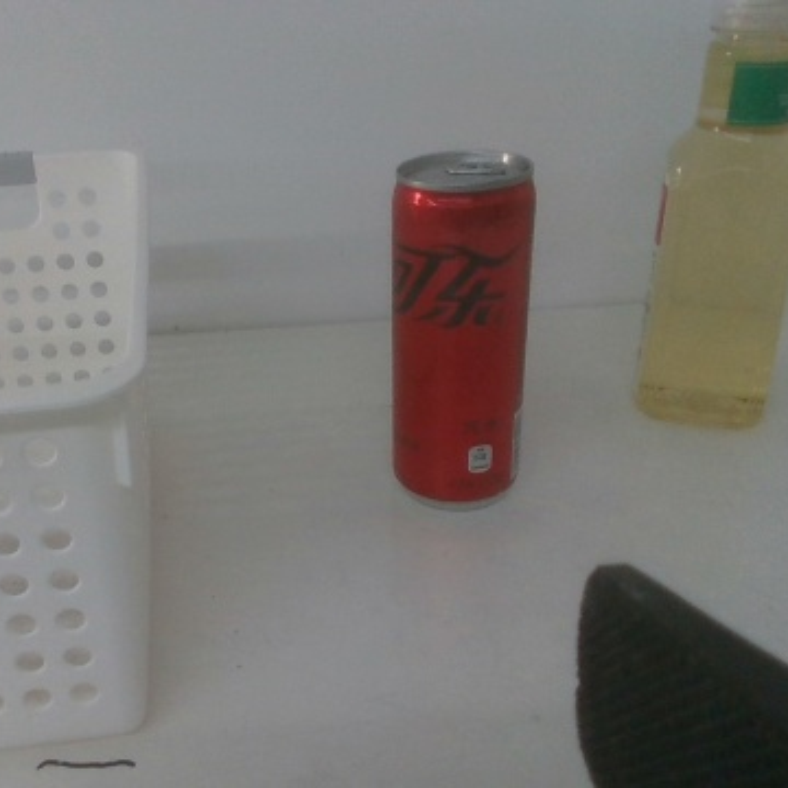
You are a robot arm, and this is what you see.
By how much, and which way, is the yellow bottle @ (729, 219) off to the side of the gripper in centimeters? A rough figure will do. 21 cm right
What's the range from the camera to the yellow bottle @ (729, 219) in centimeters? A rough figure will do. 45 cm
